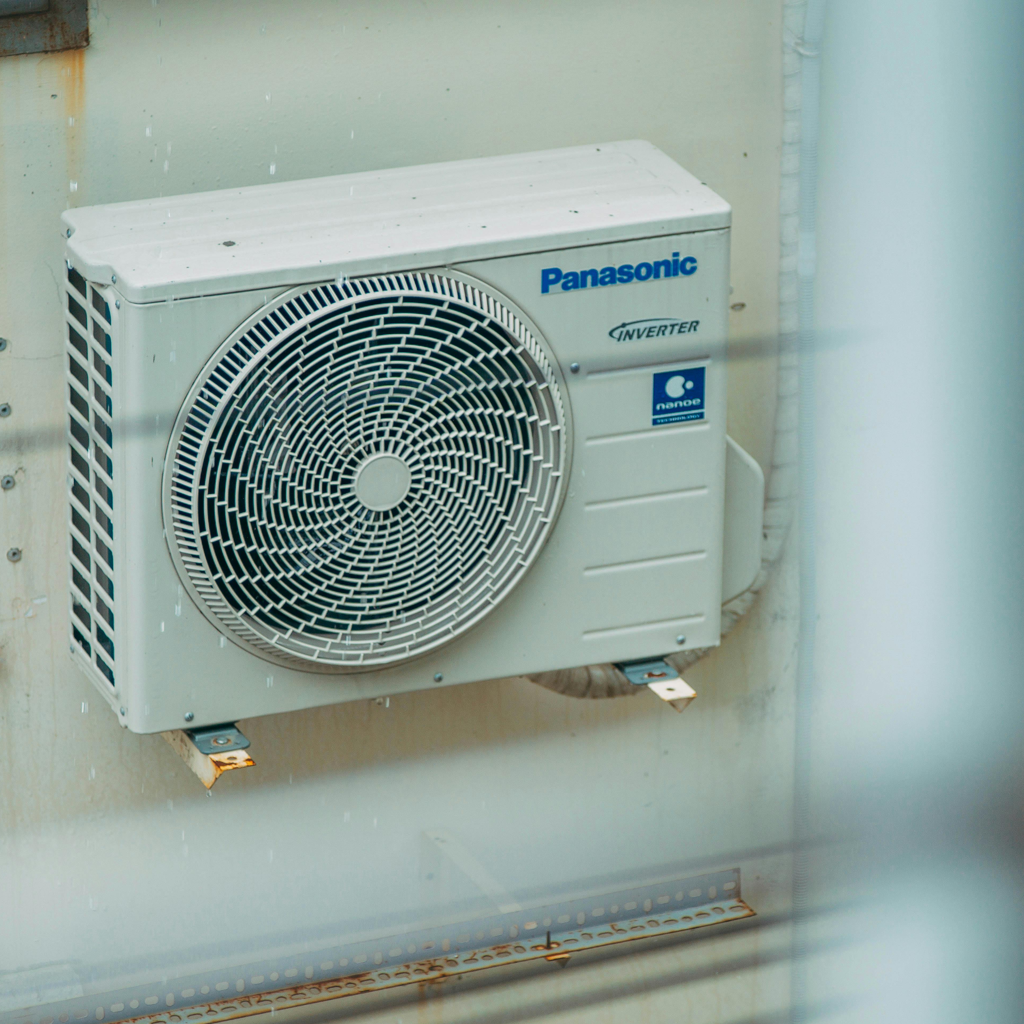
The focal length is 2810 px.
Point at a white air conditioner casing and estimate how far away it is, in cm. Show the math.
Pixel: (398, 433)
Edges: (72, 505), (724, 361)
Apparent span = sqrt((724 - 72)^2 + (505 - 361)^2) = 668 px
Real span ≈ 76.7 cm
Depth = focal length * real span / apparent span = 2810 * 76.7 / 668 = 322.6 cm
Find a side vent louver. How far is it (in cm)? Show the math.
Pixel: (89, 477)
Edges: (77, 272), (109, 691)
Apparent span = sqrt((109 - 77)^2 + (691 - 272)^2) = 420 px
Real span ≈ 48.0 cm
Depth = focal length * real span / apparent span = 2810 * 48.0 / 420 = 321.1 cm
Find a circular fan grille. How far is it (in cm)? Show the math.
Pixel: (366, 469)
Edges: (206, 612), (526, 328)
Apparent span = sqrt((526 - 206)^2 + (612 - 328)^2) = 428 px
Real span ≈ 48.5 cm
Depth = focal length * real span / apparent span = 2810 * 48.5 / 428 = 318.4 cm
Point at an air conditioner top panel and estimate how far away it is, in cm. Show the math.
Pixel: (388, 222)
Edges: (72, 256), (715, 194)
Apparent span = sqrt((715 - 72)^2 + (256 - 194)^2) = 646 px
Real span ≈ 73.8 cm
Depth = focal length * real span / apparent span = 2810 * 73.8 / 646 = 321.0 cm
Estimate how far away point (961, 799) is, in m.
2.572
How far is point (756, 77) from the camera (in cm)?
351.2
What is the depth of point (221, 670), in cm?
324.6
